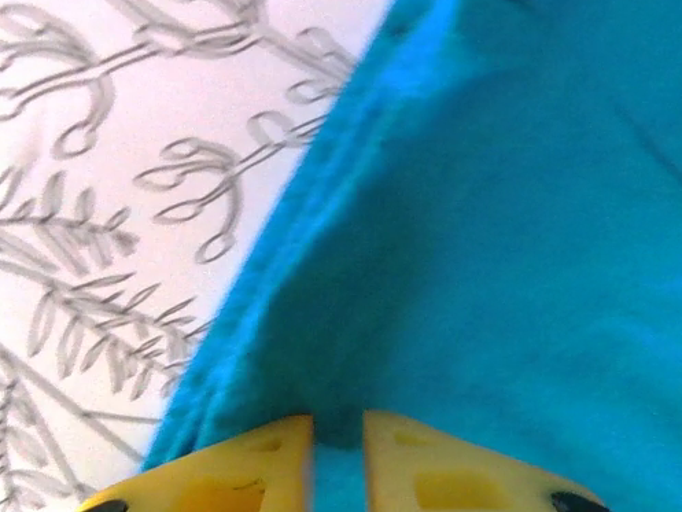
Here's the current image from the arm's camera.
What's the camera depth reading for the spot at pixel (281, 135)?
7.6 centimetres
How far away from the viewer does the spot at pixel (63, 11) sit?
6.1 centimetres
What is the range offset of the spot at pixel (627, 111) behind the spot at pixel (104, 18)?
2.3 centimetres
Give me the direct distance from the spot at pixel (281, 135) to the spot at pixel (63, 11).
3.1 centimetres
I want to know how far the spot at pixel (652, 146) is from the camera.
8.9 centimetres
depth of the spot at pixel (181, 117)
7.1 centimetres
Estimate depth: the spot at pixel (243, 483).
7.2 centimetres
